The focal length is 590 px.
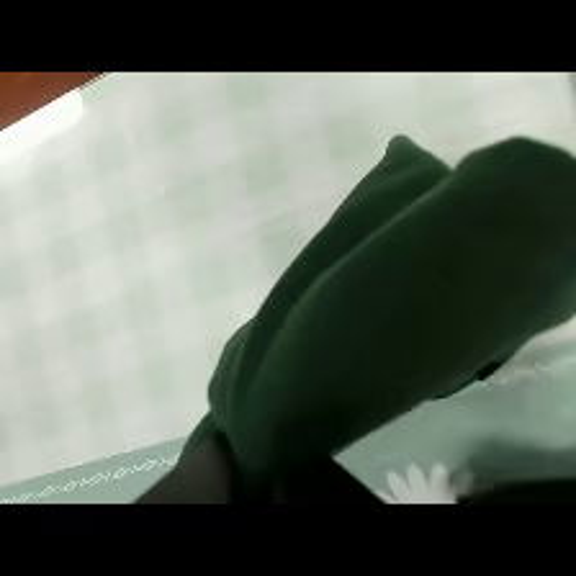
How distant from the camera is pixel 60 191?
63.6 centimetres

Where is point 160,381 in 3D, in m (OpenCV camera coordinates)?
(-0.091, 0.063, 0.597)

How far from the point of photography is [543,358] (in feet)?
1.497

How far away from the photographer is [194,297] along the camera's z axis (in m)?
0.579

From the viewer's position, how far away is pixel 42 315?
65.3 centimetres

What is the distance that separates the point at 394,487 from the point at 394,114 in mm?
319

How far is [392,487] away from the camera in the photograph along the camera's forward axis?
20.02 inches

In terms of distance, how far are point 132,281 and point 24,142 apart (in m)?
0.209

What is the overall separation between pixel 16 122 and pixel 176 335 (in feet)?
1.008

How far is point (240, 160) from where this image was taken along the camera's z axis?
554 mm

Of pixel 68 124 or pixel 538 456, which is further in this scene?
pixel 68 124

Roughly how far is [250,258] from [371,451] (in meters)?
0.206

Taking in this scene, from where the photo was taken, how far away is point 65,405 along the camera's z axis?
2.113ft

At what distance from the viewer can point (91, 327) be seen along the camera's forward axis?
0.625m

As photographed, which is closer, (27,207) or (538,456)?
(538,456)

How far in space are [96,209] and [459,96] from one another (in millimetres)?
365

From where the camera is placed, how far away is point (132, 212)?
1.973ft

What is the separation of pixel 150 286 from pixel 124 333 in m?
0.057

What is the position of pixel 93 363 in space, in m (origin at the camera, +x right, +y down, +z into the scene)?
(-0.166, 0.047, 0.626)

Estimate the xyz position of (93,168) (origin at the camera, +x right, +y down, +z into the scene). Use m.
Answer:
(-0.164, -0.159, 0.619)

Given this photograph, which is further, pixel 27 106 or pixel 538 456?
pixel 27 106
